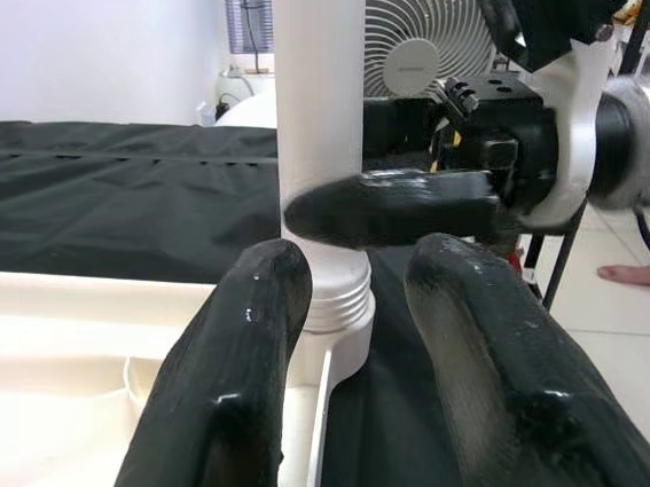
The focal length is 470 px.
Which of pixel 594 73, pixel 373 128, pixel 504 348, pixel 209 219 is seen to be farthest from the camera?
pixel 209 219

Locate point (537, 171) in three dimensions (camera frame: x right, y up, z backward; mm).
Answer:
(81, 27, -176)

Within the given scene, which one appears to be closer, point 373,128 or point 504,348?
point 504,348

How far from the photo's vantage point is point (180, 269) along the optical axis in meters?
0.33

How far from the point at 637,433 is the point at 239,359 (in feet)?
0.17

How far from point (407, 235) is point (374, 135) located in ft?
0.22

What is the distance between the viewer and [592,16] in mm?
144

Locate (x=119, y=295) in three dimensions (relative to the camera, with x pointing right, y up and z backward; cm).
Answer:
(-10.2, -2.6, -22.7)

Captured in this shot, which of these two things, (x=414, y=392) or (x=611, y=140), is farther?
(x=414, y=392)

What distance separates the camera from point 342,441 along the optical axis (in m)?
0.22

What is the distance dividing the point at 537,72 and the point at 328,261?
11.2 cm

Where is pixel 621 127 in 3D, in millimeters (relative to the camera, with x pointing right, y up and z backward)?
(117, 46, -181)

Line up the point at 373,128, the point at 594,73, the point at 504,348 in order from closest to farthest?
the point at 504,348
the point at 594,73
the point at 373,128

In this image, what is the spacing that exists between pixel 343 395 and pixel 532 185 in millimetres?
138

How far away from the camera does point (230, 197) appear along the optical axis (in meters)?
0.43

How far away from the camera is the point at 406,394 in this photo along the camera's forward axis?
0.789ft

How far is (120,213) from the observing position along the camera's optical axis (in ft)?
1.34

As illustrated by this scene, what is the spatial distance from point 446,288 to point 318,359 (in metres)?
0.15

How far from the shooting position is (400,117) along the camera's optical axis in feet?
0.69

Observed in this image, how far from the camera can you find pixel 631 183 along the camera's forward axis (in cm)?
18.9

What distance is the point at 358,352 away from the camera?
0.24m

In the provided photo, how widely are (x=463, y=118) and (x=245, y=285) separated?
139 millimetres

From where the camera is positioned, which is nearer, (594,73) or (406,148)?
(594,73)
